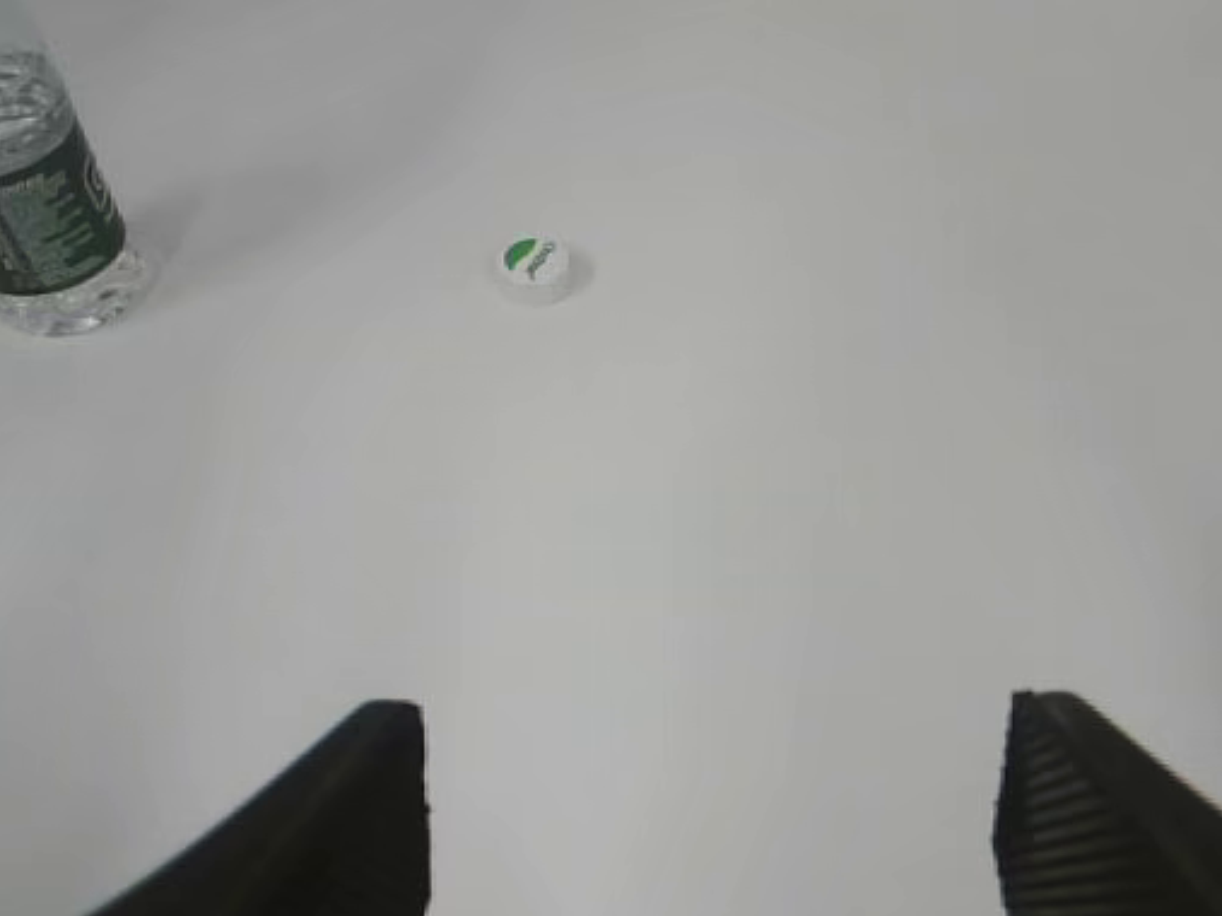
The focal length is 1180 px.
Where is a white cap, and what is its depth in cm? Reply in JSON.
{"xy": [536, 263], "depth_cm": 44.1}
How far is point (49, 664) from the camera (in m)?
0.343
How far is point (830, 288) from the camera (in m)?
0.445
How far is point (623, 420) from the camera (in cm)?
40.6
